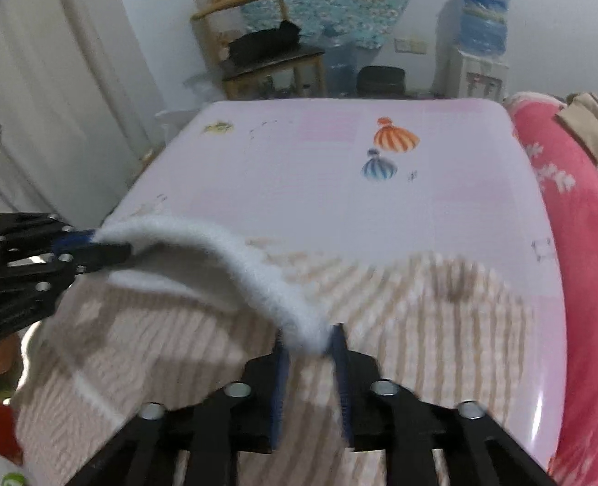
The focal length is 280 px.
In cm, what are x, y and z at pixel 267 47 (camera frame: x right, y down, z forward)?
(-12.7, -75.7, 90.5)

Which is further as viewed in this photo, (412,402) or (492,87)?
(492,87)

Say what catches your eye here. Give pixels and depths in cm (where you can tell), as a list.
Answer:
- curtain (51, 101)
- garment (396, 309): 16.8 cm

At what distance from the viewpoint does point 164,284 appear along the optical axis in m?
0.184

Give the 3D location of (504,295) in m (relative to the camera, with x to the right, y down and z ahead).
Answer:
(0.138, 0.033, 0.154)

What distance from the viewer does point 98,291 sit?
23.7cm

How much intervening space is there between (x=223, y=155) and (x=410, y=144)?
25.1 centimetres

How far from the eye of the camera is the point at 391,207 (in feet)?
0.859

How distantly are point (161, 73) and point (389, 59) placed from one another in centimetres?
118.6

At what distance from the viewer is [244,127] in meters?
0.422

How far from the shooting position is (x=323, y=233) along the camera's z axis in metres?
0.258

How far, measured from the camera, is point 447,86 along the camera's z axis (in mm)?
1205

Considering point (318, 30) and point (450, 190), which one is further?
point (318, 30)

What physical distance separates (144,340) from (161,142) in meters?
1.392

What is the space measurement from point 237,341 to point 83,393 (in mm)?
165

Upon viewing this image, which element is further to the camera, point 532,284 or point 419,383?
point 532,284

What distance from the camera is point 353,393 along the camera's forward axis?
75mm

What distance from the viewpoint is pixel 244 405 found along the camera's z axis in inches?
2.77
